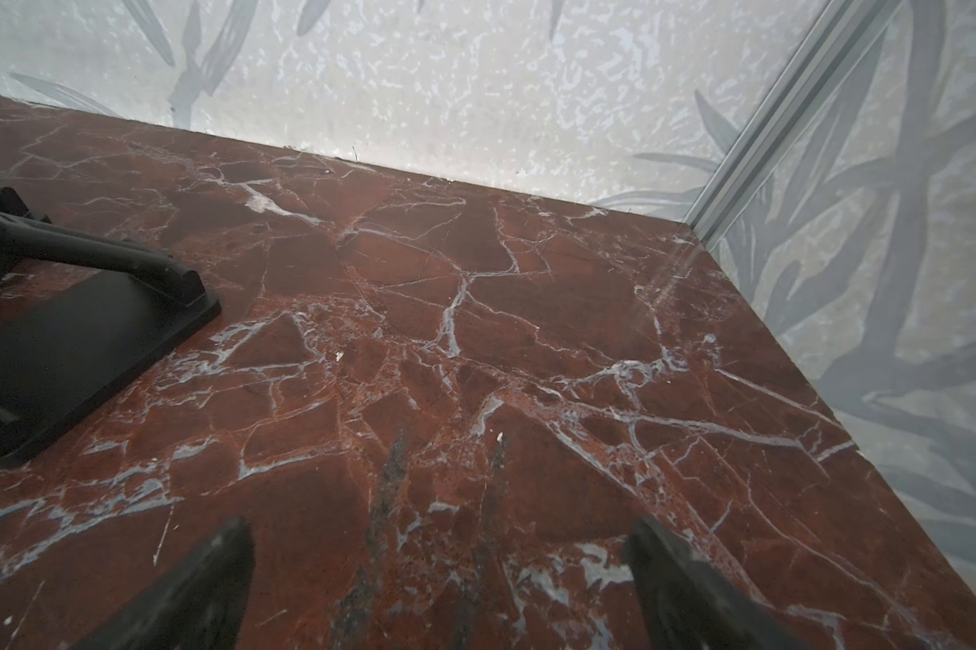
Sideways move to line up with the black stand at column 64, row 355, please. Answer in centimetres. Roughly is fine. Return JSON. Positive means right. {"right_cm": -18}
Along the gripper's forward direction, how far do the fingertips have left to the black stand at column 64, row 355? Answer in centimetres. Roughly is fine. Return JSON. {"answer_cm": 10}
